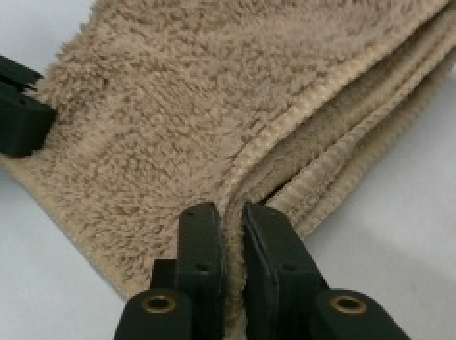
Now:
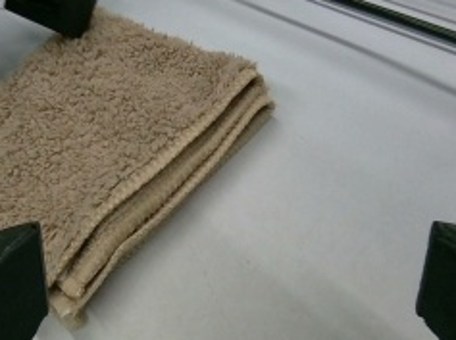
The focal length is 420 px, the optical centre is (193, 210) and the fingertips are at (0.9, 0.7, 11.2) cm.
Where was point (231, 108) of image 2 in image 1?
[412, 43]
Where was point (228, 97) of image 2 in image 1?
[411, 22]
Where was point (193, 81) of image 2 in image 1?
[346, 12]
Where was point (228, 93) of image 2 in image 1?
[412, 18]
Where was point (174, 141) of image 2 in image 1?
[326, 78]
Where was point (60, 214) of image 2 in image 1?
[188, 204]
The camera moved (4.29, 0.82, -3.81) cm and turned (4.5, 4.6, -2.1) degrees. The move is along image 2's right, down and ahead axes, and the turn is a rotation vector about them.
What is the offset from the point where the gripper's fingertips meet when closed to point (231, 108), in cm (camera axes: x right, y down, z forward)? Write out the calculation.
Match in image 1: (412, 43)
Lens distortion: small
Corrected for the turn = (412, 43) rotated by (-4.5, -4.6, 2.1) degrees = (371, 92)
Shift in x = 371 − 231 = 140 px
Pixels from centre = 371 − 193 = 178 px
Depth = (focal length × move right − pixels from centre × move ahead) ÷ shift = (420 × 4.29 − 178 × (-3.81)) ÷ 140 = (1801.8 − (-678.18)) ÷ 140 = 2479.98 ÷ 140 = 17.7 cm
Right of the camera = (x − centre x) × depth ÷ focal length = (231 − 193) × 17.7 ÷ 420 = 1.6 cm
Down from the camera = (y − centre y) × depth ÷ focal length = (108 − 210) × 17.7 ÷ 420 = -4.3 cm
From the fingertips = (right, down, depth) − fingertips = (1.6, -4.3, 17.7) − (0.9, 0.7, 11.2) = (0.7, -5.0, 6.5) cm
Is that point where the fingertips would close? no
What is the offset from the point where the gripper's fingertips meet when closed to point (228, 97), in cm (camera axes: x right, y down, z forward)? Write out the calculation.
Match in image 1: (411, 22)
Lens distortion: small
Corrected for the turn = (411, 22) rotated by (-4.5, -4.6, 2.1) degrees = (370, 73)
Shift in x = 370 − 228 = 142 px
Pixels from centre = 370 − 193 = 177 px
Depth = (focal length × move right − pixels from centre × move ahead) ÷ shift = (420 × 4.29 − 177 × (-3.81)) ÷ 142 = (1801.8 − (-674.37)) ÷ 142 = 2476.17 ÷ 142 = 17.4 cm
Right of the camera = (x − centre x) × depth ÷ focal length = (228 − 193) × 17.4 ÷ 420 = 1.4 cm
Down from the camera = (y − centre y) × depth ÷ focal length = (97 − 210) × 17.4 ÷ 420 = -4.7 cm
From the fingertips = (right, down, depth) − fingertips = (1.4, -4.7, 17.4) − (0.9, 0.7, 11.2) = (0.5, -5.4, 6.2) cm
Is that point where the fingertips would close? no
